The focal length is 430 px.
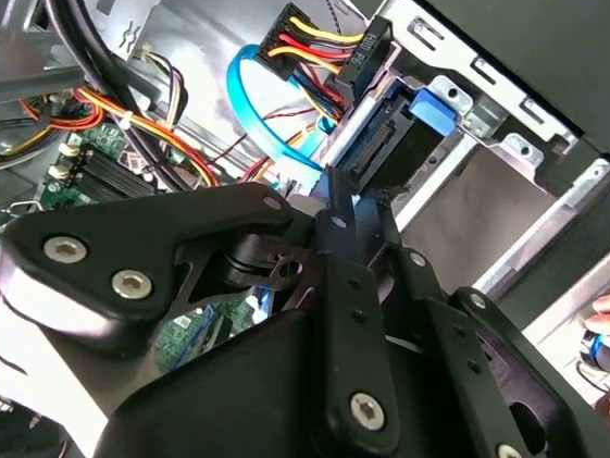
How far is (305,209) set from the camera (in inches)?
4.81

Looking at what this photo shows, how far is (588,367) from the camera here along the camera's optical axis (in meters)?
0.372

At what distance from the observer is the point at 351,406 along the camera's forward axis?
6.3 centimetres

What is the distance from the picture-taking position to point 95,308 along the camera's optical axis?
0.213 ft

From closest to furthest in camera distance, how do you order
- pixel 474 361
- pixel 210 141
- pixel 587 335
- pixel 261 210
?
pixel 474 361, pixel 261 210, pixel 210 141, pixel 587 335

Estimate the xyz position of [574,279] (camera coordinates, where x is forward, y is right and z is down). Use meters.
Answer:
(0.161, 0.104, 0.019)

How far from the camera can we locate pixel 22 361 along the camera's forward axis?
0.242 ft

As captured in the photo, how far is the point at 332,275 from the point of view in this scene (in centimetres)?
9.1

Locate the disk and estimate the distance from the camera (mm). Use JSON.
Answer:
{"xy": [401, 145], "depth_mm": 166}

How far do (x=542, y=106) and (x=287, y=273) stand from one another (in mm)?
103

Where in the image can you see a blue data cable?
(260, 118)

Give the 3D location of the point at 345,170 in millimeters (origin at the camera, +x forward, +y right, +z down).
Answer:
(174, 16, -24)

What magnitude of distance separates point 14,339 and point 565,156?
16.6cm

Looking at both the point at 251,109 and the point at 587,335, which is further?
the point at 587,335

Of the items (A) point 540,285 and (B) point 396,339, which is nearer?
(B) point 396,339

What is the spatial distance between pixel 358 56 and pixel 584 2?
2.72 inches

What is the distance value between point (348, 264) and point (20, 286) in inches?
2.42

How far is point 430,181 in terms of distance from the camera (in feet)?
0.560

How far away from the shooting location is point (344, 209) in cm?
12.8
